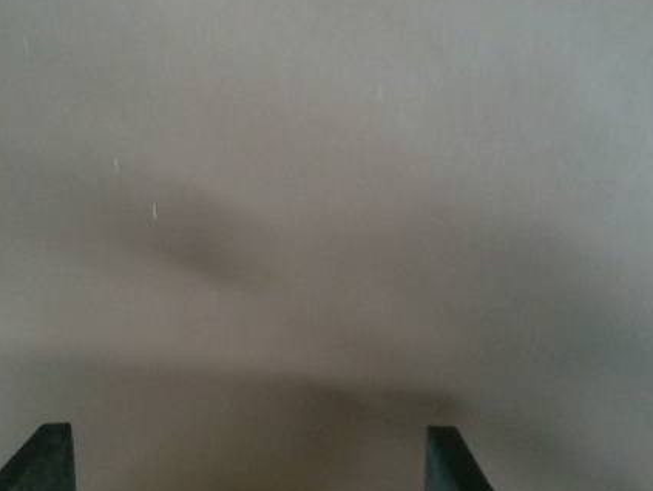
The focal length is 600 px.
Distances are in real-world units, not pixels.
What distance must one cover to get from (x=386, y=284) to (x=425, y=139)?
6.8 centimetres

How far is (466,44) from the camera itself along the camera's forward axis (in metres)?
0.249

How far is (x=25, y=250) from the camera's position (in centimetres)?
25.8

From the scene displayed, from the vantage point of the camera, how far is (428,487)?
0.151 m

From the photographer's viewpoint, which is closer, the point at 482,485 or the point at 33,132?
the point at 482,485

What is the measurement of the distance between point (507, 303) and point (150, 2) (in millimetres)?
207

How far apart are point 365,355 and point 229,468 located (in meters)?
0.093

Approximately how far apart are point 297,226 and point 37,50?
0.426ft

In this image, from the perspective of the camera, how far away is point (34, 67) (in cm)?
23.4

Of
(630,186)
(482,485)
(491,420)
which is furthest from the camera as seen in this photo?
(491,420)

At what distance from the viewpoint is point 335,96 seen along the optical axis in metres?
0.250

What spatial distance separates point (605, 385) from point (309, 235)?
0.559 feet

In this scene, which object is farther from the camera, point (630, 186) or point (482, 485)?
point (630, 186)

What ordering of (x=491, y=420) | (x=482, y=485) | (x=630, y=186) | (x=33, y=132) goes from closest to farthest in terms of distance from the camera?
1. (x=482, y=485)
2. (x=33, y=132)
3. (x=630, y=186)
4. (x=491, y=420)

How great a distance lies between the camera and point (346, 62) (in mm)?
246

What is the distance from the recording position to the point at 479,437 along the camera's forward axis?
31.3 cm

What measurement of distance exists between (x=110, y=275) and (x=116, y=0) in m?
0.117

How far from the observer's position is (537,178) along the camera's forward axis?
271 mm

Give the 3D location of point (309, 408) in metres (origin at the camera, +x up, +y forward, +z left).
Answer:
(-0.081, 0.298, 0.009)

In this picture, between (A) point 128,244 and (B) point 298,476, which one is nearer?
(A) point 128,244

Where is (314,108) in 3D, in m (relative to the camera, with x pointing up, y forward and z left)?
(0.057, 0.251, 0.005)

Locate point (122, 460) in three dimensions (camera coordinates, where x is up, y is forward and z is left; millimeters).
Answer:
(-109, 297, 103)

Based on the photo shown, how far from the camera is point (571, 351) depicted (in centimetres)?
30.1
